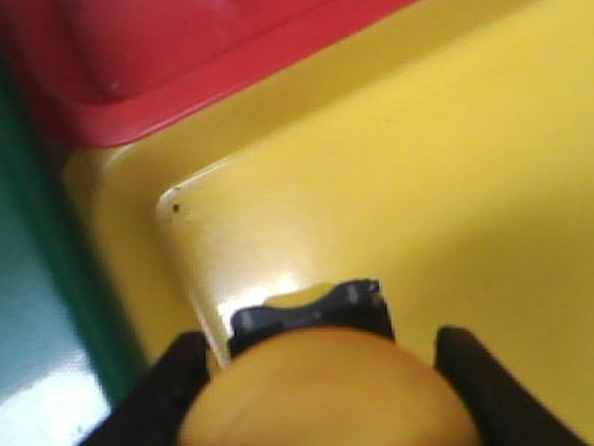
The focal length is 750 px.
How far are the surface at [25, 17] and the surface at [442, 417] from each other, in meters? About 0.213 meters
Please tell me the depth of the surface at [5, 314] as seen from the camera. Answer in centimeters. About 20.0 centimeters
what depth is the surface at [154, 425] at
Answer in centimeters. About 8.7 centimeters
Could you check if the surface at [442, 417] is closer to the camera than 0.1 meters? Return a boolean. True
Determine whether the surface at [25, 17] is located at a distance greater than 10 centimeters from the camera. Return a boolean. True
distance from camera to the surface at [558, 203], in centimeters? About 25.8 centimeters
